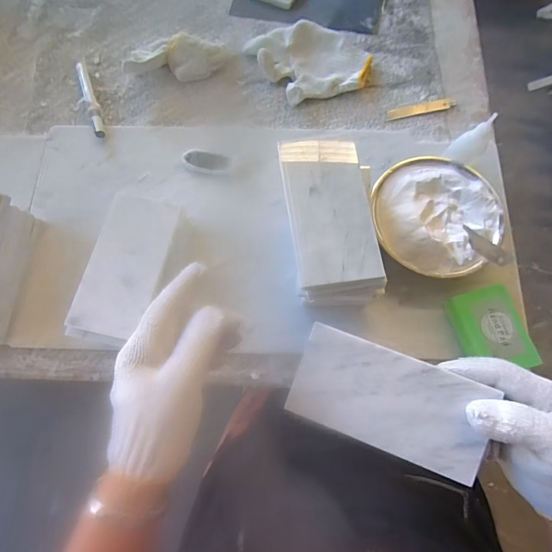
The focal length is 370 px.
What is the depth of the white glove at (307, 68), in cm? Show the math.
Edges: (245, 54), (371, 55)
Physical span ≈ 17.8 cm
Span in the image = √((371 - 245)² + (55 - 54)²) = 126 px
Depth = focal length · physical span / span in the image = 370 · 17.8 / 126 = 52.3 cm
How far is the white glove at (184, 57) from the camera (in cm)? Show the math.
Edges: (123, 69), (232, 52)
Physical span ≈ 15.4 cm
Span in the image = √((232 - 123)² + (69 - 52)²) = 110 px
Depth = focal length · physical span / span in the image = 370 · 15.4 / 110 = 51.8 cm
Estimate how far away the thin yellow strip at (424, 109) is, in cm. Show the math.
Edges: (386, 116), (454, 102)
Physical span ≈ 9.7 cm
Span in the image = √((454 - 386)² + (116 - 102)²) = 69 px
Depth = focal length · physical span / span in the image = 370 · 9.7 / 69 = 52.0 cm
